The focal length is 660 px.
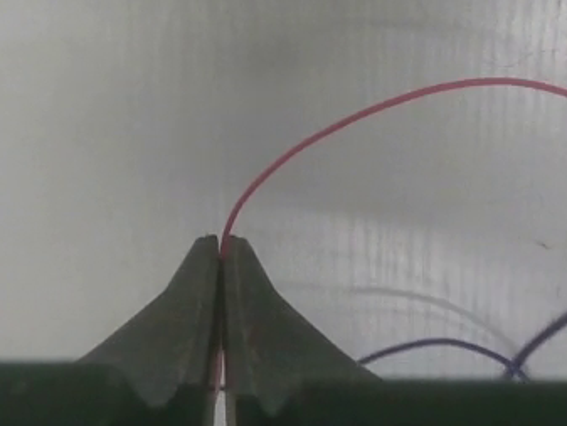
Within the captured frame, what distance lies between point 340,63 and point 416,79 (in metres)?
0.020

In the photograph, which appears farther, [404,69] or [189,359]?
[404,69]

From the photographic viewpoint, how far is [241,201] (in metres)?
0.195

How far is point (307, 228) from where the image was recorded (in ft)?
0.636

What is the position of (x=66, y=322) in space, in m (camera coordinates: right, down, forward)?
(-0.074, 0.037, 0.220)

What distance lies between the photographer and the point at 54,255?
213 millimetres

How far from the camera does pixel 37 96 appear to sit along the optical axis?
0.644 ft

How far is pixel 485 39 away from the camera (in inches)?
6.70

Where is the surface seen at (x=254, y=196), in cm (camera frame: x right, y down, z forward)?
(-0.8, -0.5, 19.4)

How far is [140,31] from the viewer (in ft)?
0.606

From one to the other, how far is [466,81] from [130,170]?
100 millimetres

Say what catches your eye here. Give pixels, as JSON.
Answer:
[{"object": "pink-red wire", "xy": [441, 88]}]

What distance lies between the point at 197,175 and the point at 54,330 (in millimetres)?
79

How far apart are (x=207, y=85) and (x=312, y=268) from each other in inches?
2.43

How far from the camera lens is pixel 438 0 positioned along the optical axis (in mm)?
169

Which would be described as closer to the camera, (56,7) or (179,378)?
(179,378)

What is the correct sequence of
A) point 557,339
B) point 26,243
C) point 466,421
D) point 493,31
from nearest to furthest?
point 466,421, point 493,31, point 557,339, point 26,243

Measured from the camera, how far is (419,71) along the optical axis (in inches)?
6.91
